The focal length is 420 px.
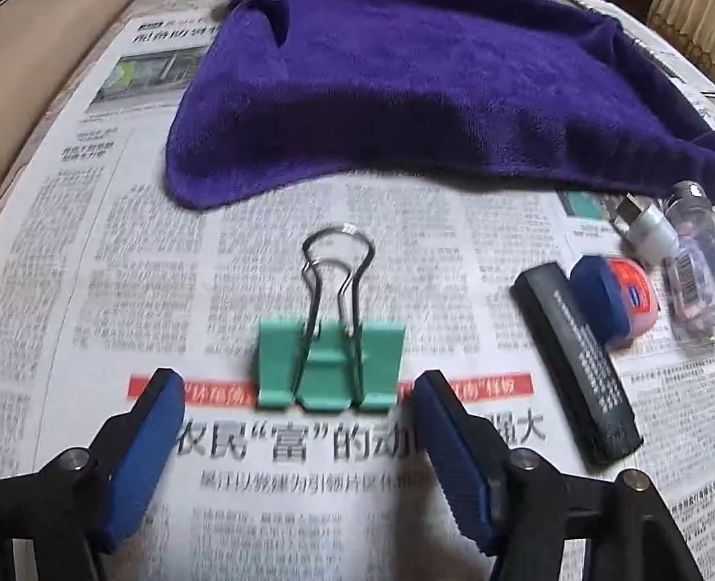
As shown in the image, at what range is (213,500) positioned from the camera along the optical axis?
0.103 m

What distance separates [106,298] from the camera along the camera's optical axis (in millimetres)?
129

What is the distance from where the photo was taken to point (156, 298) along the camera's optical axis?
132 millimetres

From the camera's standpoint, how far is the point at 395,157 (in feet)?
0.562

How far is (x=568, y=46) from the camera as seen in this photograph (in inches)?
11.67

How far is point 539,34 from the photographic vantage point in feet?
0.976

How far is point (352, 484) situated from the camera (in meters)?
0.111

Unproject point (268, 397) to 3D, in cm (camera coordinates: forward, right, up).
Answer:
(11.6, -2.5, -3.1)

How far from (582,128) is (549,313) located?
0.095 m

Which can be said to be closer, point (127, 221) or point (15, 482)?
point (15, 482)

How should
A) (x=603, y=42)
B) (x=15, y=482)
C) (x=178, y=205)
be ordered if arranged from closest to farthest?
1. (x=15, y=482)
2. (x=178, y=205)
3. (x=603, y=42)

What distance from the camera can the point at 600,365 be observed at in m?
0.128

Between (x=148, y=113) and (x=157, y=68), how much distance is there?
55mm

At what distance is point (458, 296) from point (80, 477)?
12.9cm

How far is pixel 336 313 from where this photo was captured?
0.456 feet

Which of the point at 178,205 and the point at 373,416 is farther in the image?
the point at 178,205

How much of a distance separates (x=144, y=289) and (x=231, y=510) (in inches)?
3.21

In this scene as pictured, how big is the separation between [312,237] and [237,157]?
0.045m

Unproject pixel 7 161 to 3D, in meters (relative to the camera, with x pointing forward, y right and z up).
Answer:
(0.156, -0.186, 0.069)

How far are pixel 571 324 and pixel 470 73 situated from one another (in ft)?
0.572

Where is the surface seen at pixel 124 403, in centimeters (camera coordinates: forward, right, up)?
(11.2, -7.2, -3.7)

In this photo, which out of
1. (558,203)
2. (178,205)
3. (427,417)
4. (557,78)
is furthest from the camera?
(557,78)

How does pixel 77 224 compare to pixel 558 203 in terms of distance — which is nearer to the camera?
pixel 77 224
